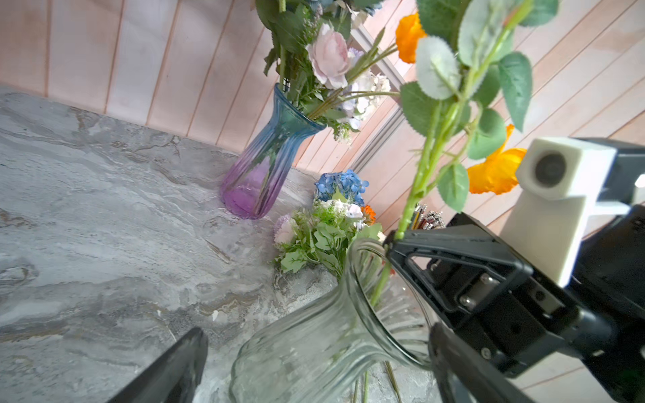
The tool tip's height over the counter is 21.7 cm.
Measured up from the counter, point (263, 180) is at 8.7 cm.
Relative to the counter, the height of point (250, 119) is 7.1 cm.
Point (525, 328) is 25.9 cm above the counter.
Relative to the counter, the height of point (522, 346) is 25.2 cm.
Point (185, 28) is 17.3 cm above the counter.
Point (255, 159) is 10.8 cm above the counter.
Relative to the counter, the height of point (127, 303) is 0.0 cm.
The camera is 29.5 cm above the counter.
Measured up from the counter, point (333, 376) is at 13.6 cm.
